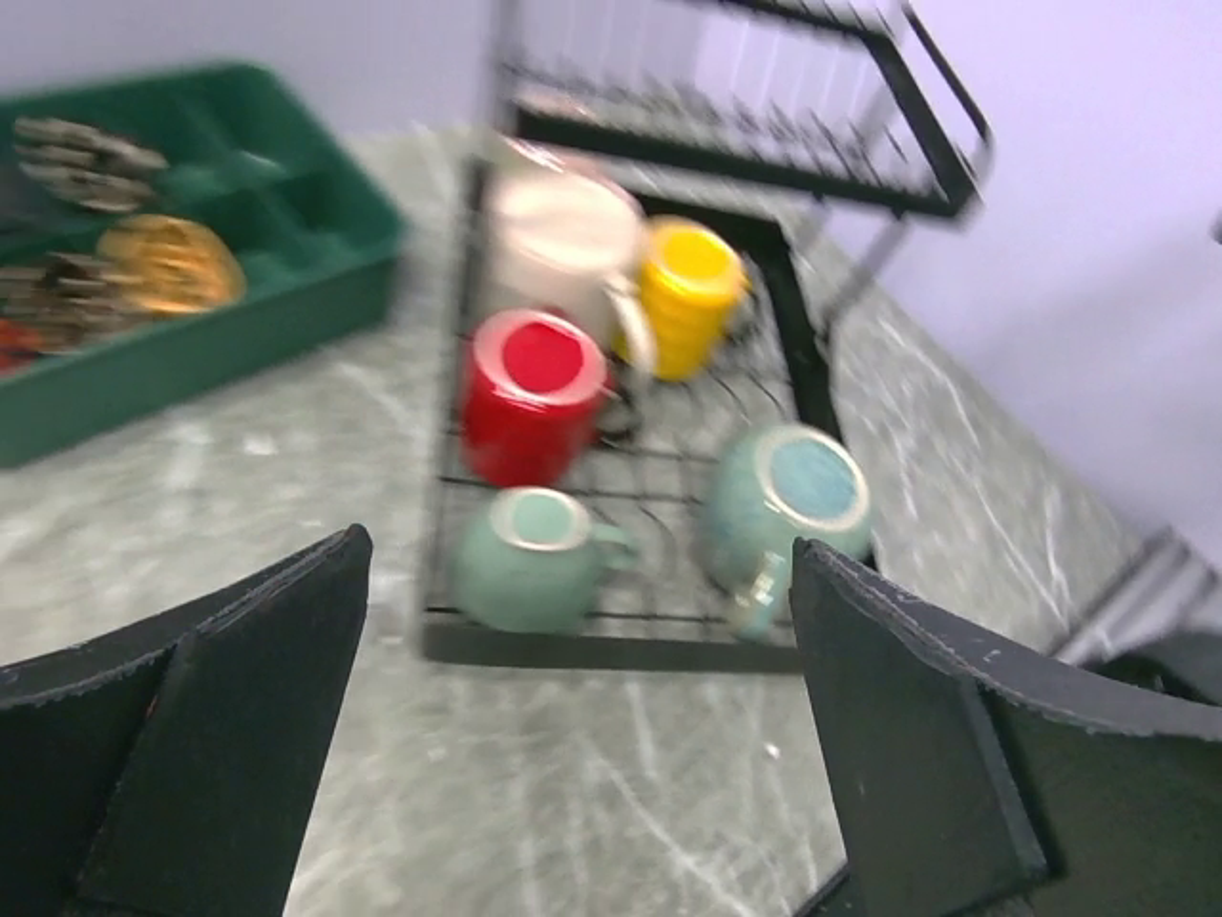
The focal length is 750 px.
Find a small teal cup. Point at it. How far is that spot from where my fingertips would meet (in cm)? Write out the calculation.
Where the fingertips would meet: at (578, 552), depth ≈ 14.9 cm
Small teal cup: at (533, 558), depth ≈ 40.6 cm
Forward = object depth - fingertip depth = 40.6 - 14.9 = 25.7 cm
Right of the fingertips ≈ -3.5 cm
Down from the fingertips ≈ 3.4 cm
Straight-line distance = √(forward² + right² + down²) = √(25.7² + (-3.5)² + 3.4²) = 26.2 cm
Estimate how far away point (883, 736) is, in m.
0.099
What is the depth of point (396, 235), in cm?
53.0
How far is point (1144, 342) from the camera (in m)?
0.631
